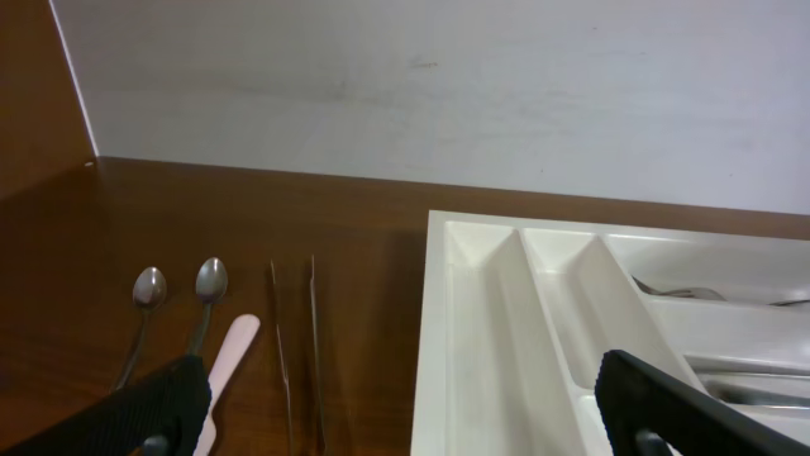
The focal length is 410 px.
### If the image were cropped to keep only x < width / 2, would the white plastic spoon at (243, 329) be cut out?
no

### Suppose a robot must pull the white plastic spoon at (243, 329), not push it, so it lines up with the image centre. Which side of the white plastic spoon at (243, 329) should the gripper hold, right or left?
right

